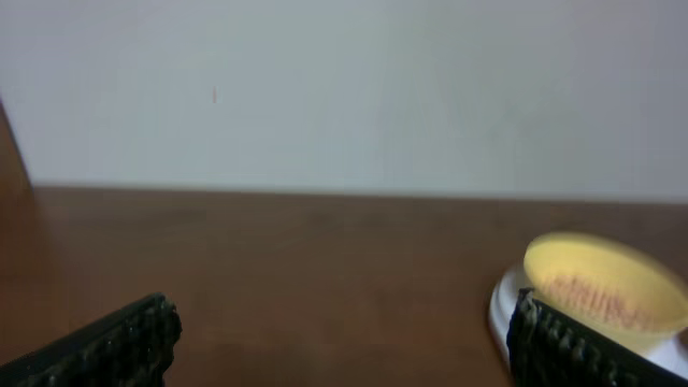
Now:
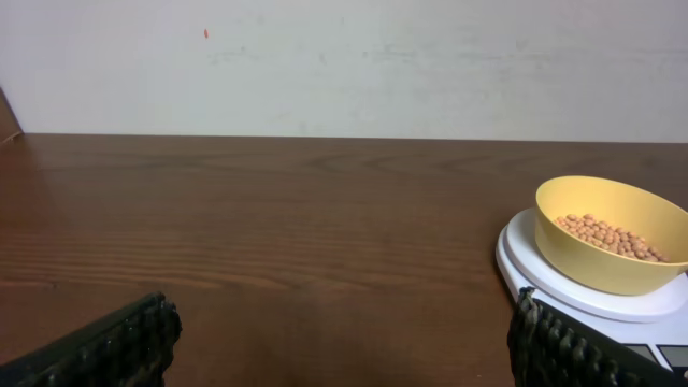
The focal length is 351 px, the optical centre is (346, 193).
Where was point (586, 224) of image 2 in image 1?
[574, 288]
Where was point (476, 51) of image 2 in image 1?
[466, 116]
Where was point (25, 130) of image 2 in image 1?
[33, 184]
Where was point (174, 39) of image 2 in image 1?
[185, 101]
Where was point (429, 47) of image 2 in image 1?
[422, 113]
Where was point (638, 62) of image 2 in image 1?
[615, 129]
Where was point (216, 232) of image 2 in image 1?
[214, 290]
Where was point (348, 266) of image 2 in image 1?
[344, 327]
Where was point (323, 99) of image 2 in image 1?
[322, 157]
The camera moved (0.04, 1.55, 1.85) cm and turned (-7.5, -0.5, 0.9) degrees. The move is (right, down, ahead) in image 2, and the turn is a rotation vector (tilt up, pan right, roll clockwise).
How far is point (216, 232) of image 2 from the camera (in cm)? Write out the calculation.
Same point in image 1: (214, 290)
Lens distortion: small
With the camera's turn undone = (214, 290) rotated by (7.5, 0.5, -0.9) degrees = (222, 244)
Shift in y = 244 - 232 = 12 px
Pixels from centre = 244 - 193 = 51 px
Depth = (focal length * move down - pixels from centre * move ahead) / shift = (351 * 1.55 - 51 * 1.85) / 12 = (544.05 - 94.35) / 12 = 449.7 / 12 = 37.5 cm
